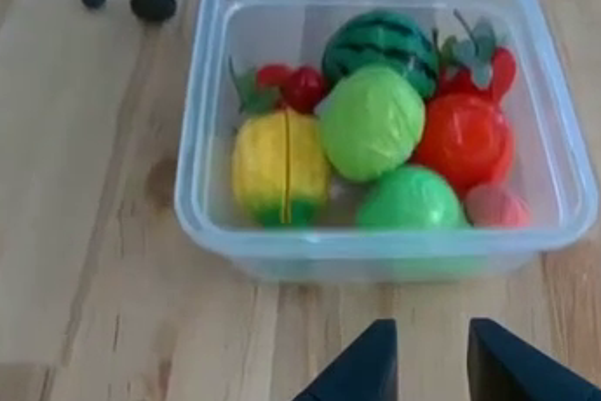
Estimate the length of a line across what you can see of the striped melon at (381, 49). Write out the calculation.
True size ≈ 5.5 cm
Endpoints: (330, 42), (437, 58)
Size in the image = √((437 − 330)² + (58 − 42)²) = 108 px
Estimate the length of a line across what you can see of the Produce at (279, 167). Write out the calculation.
True size ≈ 4.4 cm
Endpoints: (232, 167), (328, 167)
Size in the image = 328 − 232 = 96 px
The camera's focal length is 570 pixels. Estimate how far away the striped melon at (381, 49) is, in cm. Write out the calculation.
Depth = focal length × true size ÷ size in the image = 570 × 5.5 ÷ 108 = 29.0 cm
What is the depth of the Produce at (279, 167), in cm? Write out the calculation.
Depth = focal length × true size ÷ size in the image = 570 × 4.4 ÷ 96 = 26.1 cm
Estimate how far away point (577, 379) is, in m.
0.079
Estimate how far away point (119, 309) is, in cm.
26.4
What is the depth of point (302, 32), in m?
0.316
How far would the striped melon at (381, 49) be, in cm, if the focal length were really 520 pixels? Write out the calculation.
Depth = focal length × true size ÷ size in the image = 520 × 5.5 ÷ 108 = 26.5 cm
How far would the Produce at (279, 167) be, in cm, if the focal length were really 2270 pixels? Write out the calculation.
Depth = focal length × true size ÷ size in the image = 2270 × 4.4 ÷ 96 = 104.0 cm
